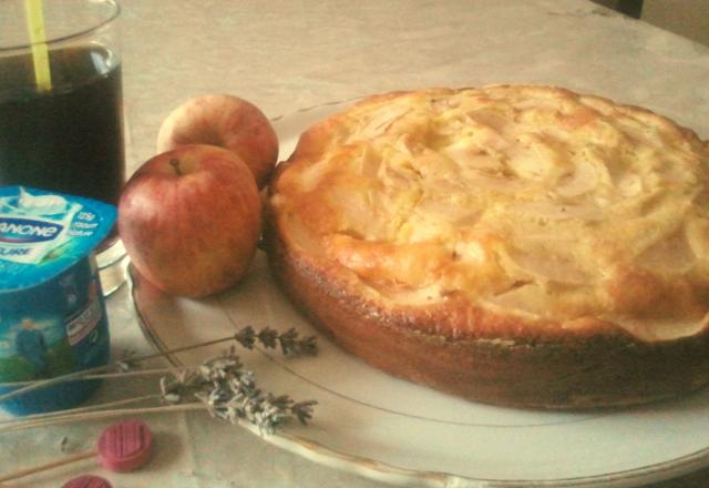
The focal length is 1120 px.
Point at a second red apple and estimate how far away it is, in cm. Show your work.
Location: (191, 220)
Opposite edges: (181, 295), (202, 144)
Apparent size = √((202 − 181)² + (295 − 144)²) = 152 px
Physical size ≈ 7.0 cm
Distance from the camera = focal length × physical size ÷ apparent size = 1120 × 7.0 ÷ 152 = 51.6 cm
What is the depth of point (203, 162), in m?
0.527
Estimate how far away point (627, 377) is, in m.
0.466
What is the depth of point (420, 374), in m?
0.483
